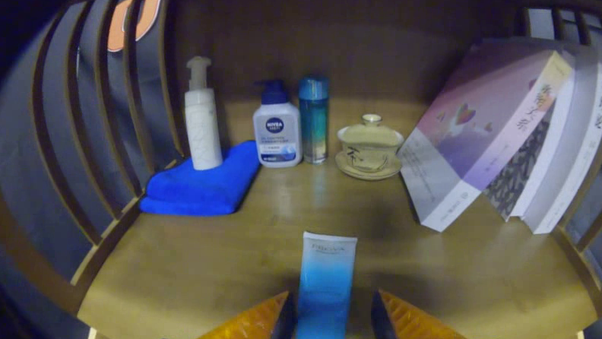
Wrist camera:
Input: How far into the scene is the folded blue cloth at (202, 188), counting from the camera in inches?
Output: About 10.5 inches from the camera.
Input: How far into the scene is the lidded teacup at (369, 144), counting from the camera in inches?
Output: About 10.7 inches from the camera.
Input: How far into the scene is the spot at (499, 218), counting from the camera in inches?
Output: About 8.2 inches from the camera.
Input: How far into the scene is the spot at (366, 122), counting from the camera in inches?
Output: About 11.3 inches from the camera.
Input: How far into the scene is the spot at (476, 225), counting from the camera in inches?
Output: About 8.0 inches from the camera.
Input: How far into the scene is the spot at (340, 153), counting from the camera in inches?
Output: About 12.6 inches from the camera.
